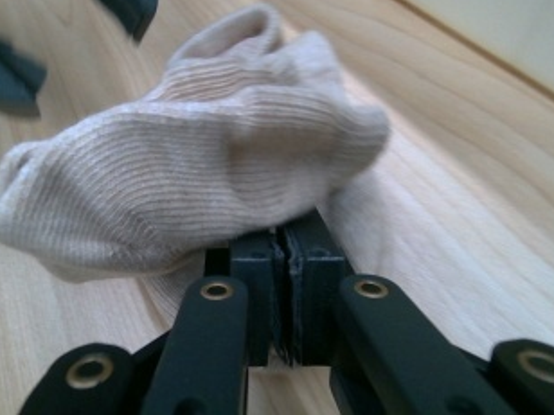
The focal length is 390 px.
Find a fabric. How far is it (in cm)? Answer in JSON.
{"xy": [189, 167], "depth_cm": 7.3}
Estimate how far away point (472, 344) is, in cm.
10.0
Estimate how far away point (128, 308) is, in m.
0.119
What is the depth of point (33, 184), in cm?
6.6
